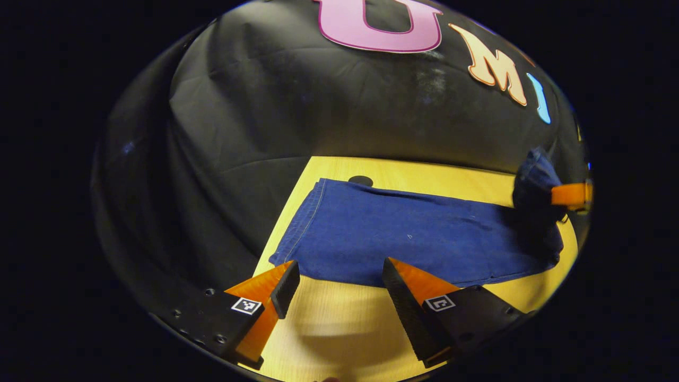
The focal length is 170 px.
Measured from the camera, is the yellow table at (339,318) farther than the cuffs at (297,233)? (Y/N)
N
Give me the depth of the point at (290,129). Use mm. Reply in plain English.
In camera coordinates, the point at (290,129) has a depth of 399mm.
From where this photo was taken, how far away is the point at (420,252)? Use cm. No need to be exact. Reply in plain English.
The z-distance from the camera to the point at (420,252) is 21cm.
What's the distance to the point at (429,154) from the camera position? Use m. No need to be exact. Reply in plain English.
Measured from the camera, the point at (429,154) is 0.40m away.
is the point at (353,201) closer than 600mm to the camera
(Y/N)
Y
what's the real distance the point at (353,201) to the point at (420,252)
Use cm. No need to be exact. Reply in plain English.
From the point at (353,201) to the point at (420,252) it is 15cm.
